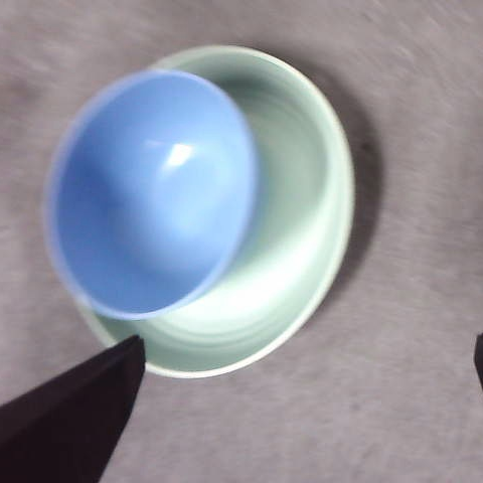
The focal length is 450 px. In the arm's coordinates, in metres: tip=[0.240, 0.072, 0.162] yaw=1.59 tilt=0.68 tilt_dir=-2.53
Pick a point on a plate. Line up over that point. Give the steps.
Plate: at (301, 201)
Spot straight below the gripper: (412, 337)
Error right in the image ≈ -0.064 m
Error up in the image ≈ 0.081 m
Image right, in the arm's axes = (cos(yaw), sin(yaw)) = (cos(1.59), sin(1.59)) = (-0.019, 1.000)
Image up, in the arm's axes = (-sin(yaw), cos(yaw)) = (-1.000, -0.019)
Move = error right × image right + error up × image up = -0.064 × (-0.019, 1.000) + 0.081 × (-1.000, -0.019) = (-0.080, -0.066) m
Goal = tip + move = (0.240, 0.072) + (-0.080, -0.066) = (0.160, 0.006) m
Length of the move = √((-0.080)² + (-0.066)²) = 0.104 m
Lined up before moving (within 0.02 m)? 0.104 ≥ 0.02, so no
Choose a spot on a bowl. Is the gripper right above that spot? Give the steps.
Bowl: at (151, 196)
Spot straight below the gripper: (412, 337)
Error right in the image ≈ -0.169 m
Error up in the image ≈ 0.090 m
Image right, in the arm's axes = (cos(yaw), sin(yaw)) = (cos(1.59), sin(1.59)) = (-0.019, 1.000)
Image up, in the arm's axes = (-sin(yaw), cos(yaw)) = (-1.000, -0.019)
Move = error right × image right + error up × image up = -0.169 × (-0.019, 1.000) + 0.090 × (-1.000, -0.019) = (-0.087, -0.171) m
Goal = tip + move = (0.240, 0.072) + (-0.087, -0.171) = (0.153, -0.099) m
Length of the move = √((-0.087)² + (-0.171)²) = 0.192 m
Lined up (within 0.02 m)? 0.192 ≥ 0.02, so no
